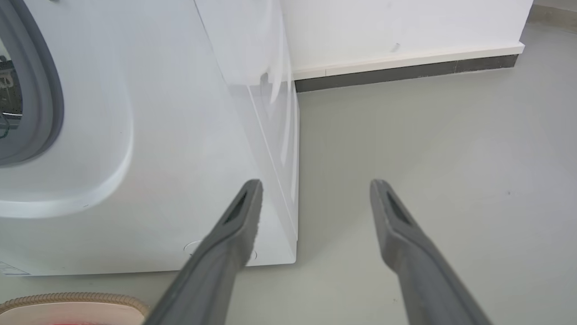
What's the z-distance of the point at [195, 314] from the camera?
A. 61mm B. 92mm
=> A
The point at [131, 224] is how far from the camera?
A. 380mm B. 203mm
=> A
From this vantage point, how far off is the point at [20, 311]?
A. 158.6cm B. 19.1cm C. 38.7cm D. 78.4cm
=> C
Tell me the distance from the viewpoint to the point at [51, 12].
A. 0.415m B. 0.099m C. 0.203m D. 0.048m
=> C
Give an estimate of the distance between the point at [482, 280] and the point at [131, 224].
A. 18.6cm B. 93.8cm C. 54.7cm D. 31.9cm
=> C
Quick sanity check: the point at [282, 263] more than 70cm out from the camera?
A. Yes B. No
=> B
